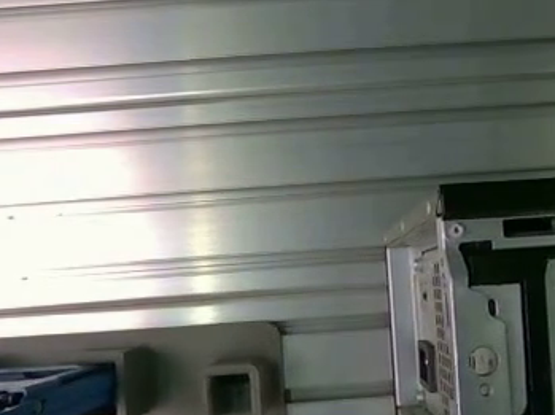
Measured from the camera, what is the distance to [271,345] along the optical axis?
36.3 cm

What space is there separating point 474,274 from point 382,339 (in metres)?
0.177

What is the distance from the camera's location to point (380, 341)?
1.190ft

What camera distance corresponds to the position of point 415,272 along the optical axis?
0.347 meters

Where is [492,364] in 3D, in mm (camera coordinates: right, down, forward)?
(67, 49, 190)

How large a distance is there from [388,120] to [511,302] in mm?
204

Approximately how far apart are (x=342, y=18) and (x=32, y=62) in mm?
189

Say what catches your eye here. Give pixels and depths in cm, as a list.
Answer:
- slotted aluminium table (299, 61): 38.8 cm

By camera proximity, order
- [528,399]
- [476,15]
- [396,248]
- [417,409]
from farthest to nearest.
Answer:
[476,15], [396,248], [417,409], [528,399]

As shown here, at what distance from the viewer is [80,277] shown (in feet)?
1.249

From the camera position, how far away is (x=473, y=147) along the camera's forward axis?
0.374 meters

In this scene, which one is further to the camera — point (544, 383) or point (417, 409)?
point (417, 409)

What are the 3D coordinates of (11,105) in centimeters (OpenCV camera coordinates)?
(-15.9, -6.0, 39.7)

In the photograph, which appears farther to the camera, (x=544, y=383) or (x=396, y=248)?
(x=396, y=248)

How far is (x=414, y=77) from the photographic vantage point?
0.381 m

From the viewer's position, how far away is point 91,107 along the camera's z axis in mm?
393

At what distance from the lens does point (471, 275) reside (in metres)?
0.195

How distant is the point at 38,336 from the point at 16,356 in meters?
0.017
